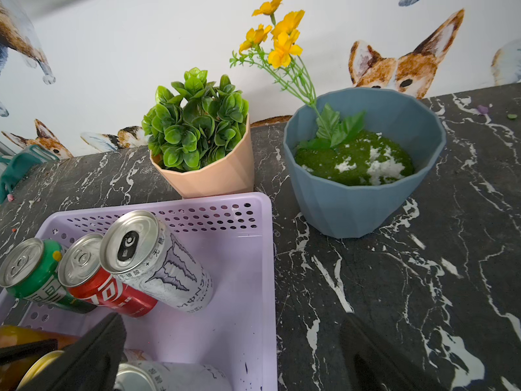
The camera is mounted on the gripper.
**Which side of the green can at pixel (27, 274) is the slim silver can at pixel (145, 255) not on, right or left?**
Left.

**To avoid crossing, the arm entering from the image's right edge should take which object, the green can at pixel (27, 274) or the slim silver can at pixel (145, 255)?**
The slim silver can.

